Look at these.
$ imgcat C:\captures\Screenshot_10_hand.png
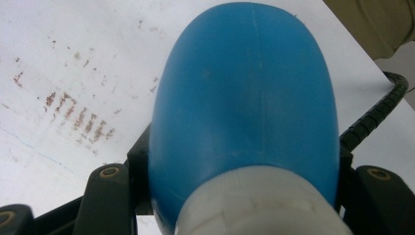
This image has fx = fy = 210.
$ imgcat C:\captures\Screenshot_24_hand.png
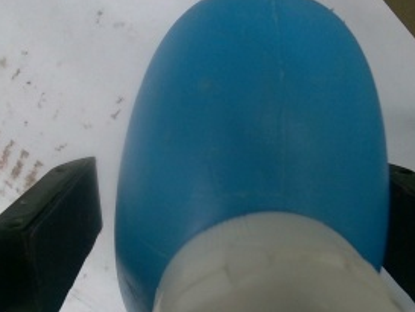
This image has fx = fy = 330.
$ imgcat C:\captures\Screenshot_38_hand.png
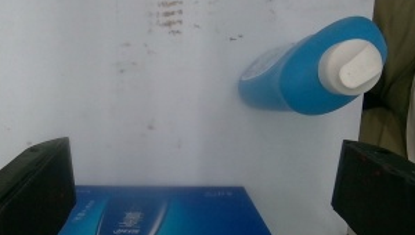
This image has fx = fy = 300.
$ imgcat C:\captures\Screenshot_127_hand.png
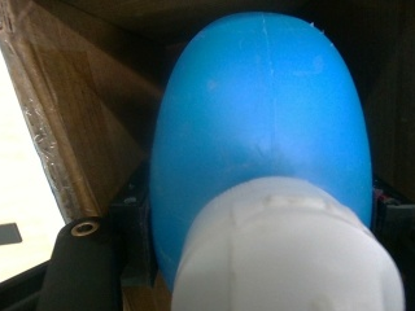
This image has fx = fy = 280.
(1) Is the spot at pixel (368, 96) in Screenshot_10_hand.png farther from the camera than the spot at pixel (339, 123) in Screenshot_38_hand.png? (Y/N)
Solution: N.
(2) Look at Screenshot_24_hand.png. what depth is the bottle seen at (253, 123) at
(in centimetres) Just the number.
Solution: 7.3
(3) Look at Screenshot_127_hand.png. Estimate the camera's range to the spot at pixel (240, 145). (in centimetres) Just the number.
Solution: 6.7
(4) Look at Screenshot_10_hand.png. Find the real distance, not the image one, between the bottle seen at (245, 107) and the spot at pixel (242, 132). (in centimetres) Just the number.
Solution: 0.9
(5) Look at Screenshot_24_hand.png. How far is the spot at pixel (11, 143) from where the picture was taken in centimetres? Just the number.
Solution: 22.2
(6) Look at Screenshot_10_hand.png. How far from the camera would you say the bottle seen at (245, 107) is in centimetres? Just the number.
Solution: 7.1
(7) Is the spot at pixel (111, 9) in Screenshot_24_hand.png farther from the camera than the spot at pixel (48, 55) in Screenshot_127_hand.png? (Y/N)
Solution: Y.
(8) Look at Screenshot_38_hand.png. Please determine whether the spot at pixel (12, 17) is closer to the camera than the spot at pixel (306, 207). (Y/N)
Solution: Y.
